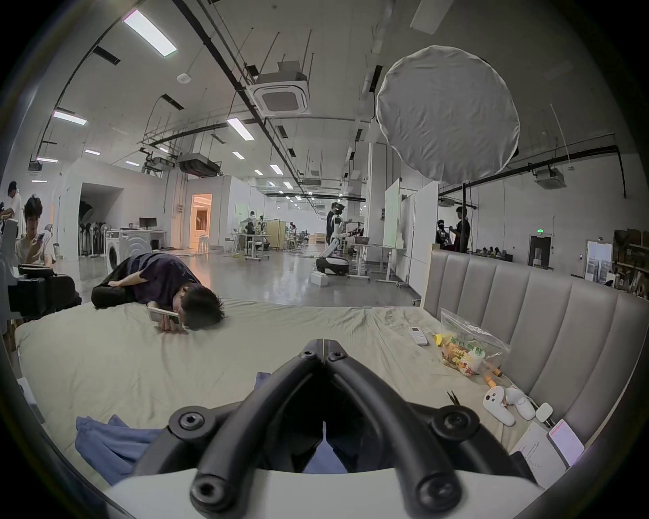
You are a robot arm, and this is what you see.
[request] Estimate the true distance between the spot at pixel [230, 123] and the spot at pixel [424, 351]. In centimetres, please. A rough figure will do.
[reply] 518 centimetres.
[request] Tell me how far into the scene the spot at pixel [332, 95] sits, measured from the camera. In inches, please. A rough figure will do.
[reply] 164 inches.
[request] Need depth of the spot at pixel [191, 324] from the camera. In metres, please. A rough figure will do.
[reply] 0.63 metres.
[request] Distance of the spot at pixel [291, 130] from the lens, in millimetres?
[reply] 6074 millimetres.
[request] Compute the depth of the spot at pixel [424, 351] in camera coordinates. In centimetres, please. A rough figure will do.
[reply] 59 centimetres.
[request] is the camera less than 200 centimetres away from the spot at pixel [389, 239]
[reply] No.
